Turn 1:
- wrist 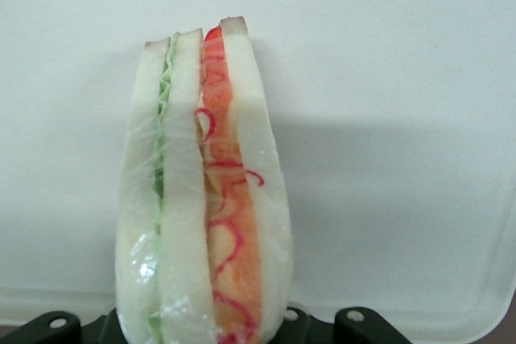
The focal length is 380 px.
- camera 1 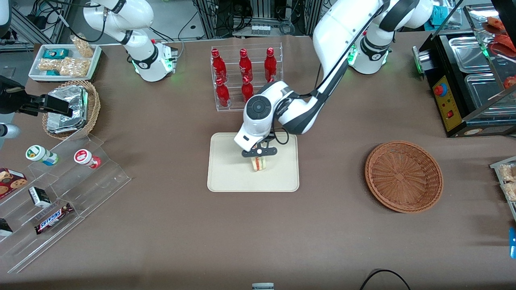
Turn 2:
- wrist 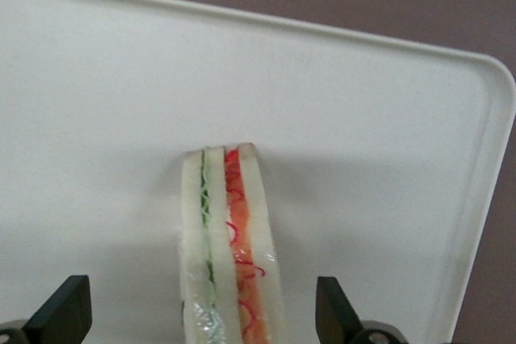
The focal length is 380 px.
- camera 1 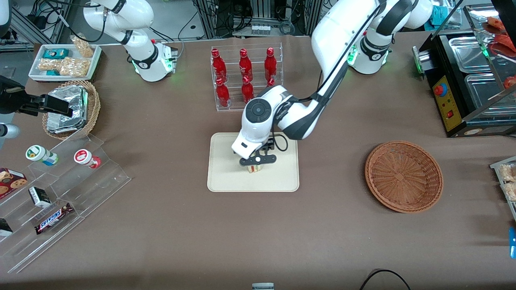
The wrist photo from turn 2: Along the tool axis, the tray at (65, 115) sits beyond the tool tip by 9.1 centimetres.
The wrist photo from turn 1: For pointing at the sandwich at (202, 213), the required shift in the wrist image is up.
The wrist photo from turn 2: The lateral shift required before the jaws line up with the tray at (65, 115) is 9.4 centimetres to the left.
